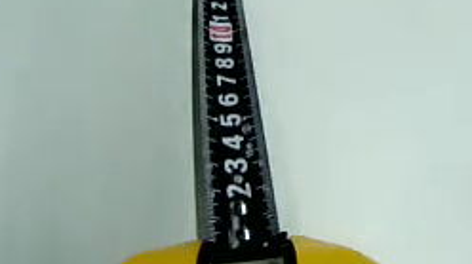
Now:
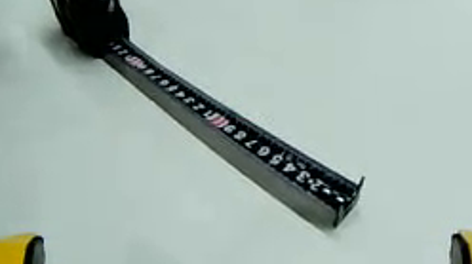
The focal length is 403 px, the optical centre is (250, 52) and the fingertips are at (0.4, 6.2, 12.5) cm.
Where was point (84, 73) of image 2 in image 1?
out of view
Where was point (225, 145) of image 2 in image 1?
[202, 62]
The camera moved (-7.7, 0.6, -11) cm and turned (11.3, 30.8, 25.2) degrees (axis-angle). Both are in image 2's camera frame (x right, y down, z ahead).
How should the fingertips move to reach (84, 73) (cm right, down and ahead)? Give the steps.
Same point in image 1: out of view, so can't triangulate
Estimated depth ≈ 32.0 cm
Right of the camera ≈ -14.0 cm
Down from the camera ≈ 1.8 cm
Offset = (right, down, depth) − fingertips = (-14.0, 1.8, 32.0) − (0.4, 6.2, 12.5) = (-14.4, -4.4, 19.5) cm
Between the fingers? no
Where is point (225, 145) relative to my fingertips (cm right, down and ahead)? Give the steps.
Same point in image 1: (202, 62)
Lens distortion: small
Corrected for the turn = (202, 62) rotated by (-11.3, -30.8, -25.2) degrees = (-25, 237)
Parallax in x = -25 − 225 = -250 px
Pixels from centre = -25 − 250 = -275 px
Depth = (focal length × move right − pixels from centre × move ahead) ÷ parallax = (403 × (-7.7) − (-275) × (-11)) ÷ (-250) = (-3103.1 − 3025) ÷ (-250) = -6128.1 ÷ (-250) = 24.5 cm
Right of the camera = (x − centre x) × depth ÷ focal length = (225 − 250) × 24.5 ÷ 403 = -1.5 cm
Down from the camera = (y − centre y) × depth ÷ focal length = (145 − 52) × 24.5 ÷ 403 = 5.7 cm
Offset = (right, down, depth) − fingertips = (-1.5, 5.7, 24.5) − (0.4, 6.2, 12.5) = (-1.9, -0.5, 12.0) cm
Between the fingers? no
